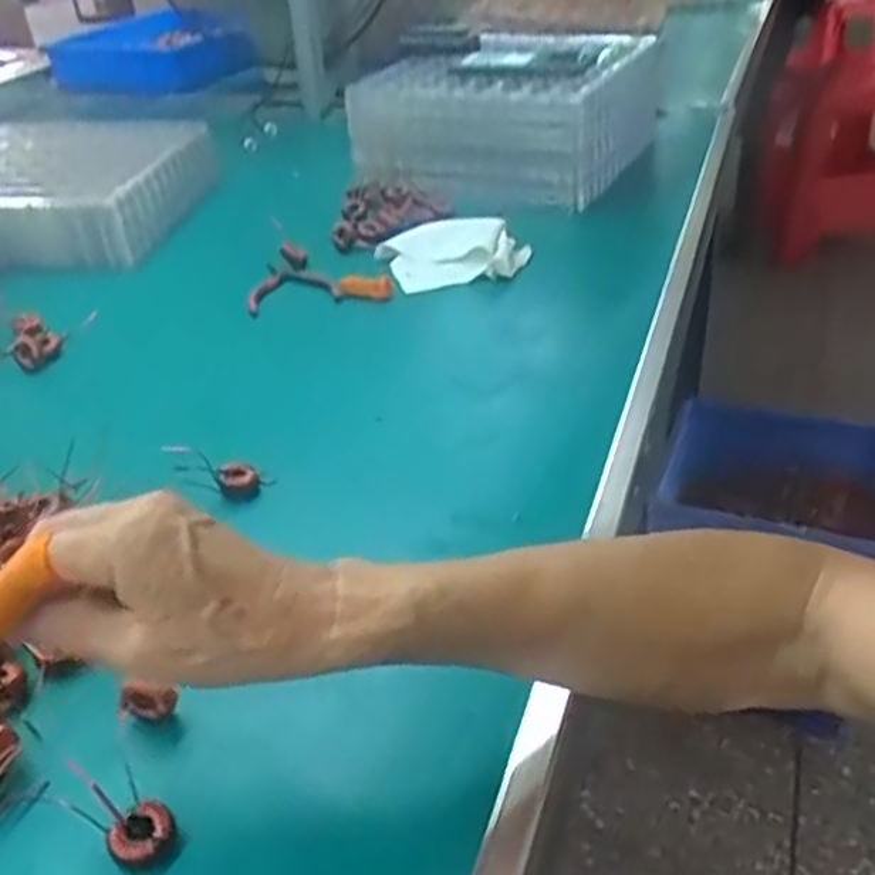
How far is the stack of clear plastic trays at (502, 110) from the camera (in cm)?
100.7
